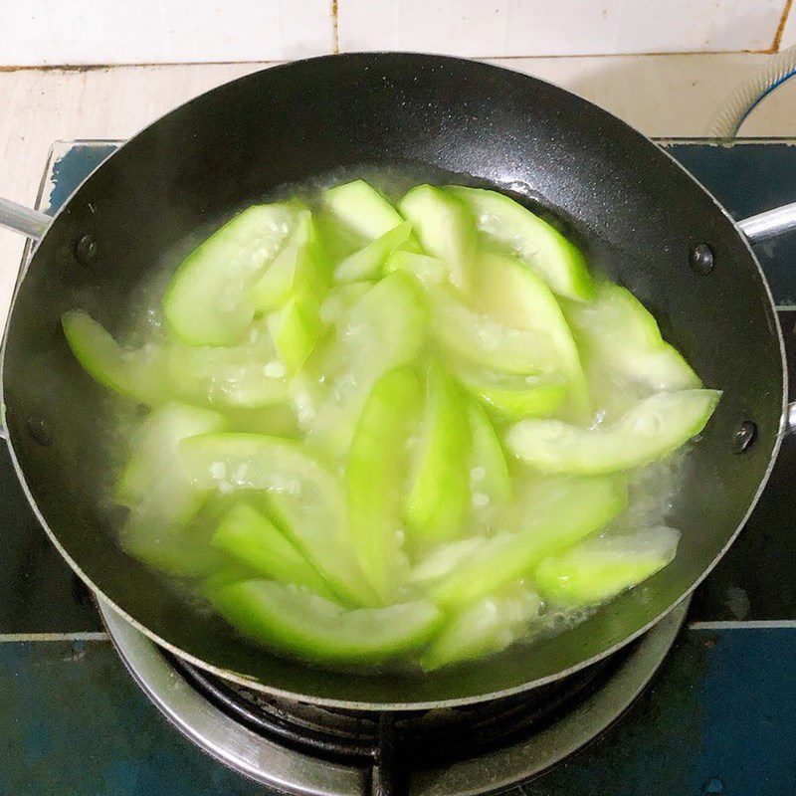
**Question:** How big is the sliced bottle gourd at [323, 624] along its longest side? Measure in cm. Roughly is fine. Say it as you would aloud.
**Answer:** eight centimetres

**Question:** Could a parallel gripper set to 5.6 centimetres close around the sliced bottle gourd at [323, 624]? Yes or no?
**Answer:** yes

